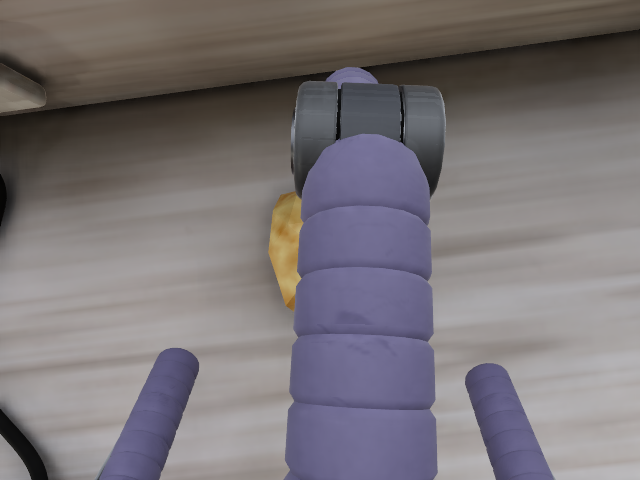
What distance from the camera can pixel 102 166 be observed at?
0.666ft

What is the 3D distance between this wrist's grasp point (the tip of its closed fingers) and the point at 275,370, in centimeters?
8.5

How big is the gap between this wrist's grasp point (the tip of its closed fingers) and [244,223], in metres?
0.085

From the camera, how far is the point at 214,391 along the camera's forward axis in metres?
0.200

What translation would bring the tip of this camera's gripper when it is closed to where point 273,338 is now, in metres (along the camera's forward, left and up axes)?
(0.070, 0.026, -0.028)

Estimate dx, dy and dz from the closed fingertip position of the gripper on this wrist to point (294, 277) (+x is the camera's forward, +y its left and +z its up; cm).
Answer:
(3.4, 1.4, 0.3)

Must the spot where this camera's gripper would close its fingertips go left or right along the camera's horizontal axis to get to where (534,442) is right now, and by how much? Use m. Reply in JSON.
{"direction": "right", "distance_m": 0.052}

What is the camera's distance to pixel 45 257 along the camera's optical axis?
20.3 cm

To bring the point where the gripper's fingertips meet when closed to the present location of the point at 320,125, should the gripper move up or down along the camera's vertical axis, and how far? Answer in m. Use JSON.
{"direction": "up", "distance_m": 0.029}

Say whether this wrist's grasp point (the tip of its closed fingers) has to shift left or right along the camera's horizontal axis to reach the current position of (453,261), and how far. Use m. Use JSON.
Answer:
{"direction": "right", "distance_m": 0.055}

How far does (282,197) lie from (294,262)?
0.033 meters

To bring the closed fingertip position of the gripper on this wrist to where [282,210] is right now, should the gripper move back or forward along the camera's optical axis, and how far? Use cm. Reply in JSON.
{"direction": "forward", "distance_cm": 4.0}

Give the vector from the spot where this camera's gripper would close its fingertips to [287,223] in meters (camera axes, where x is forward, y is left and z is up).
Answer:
(0.031, 0.017, 0.023)

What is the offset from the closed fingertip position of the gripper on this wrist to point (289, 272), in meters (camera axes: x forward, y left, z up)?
(0.035, 0.016, 0.005)

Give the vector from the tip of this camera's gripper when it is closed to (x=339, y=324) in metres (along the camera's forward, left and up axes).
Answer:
(-0.091, 0.003, 0.010)

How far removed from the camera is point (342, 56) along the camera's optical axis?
0.185m

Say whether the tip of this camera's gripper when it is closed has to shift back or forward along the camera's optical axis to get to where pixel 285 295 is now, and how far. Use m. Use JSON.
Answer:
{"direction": "forward", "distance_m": 0.039}

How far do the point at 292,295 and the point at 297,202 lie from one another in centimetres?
3.6

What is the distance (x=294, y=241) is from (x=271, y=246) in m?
0.012

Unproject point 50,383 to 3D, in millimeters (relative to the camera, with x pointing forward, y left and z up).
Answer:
(202, 123, -66)
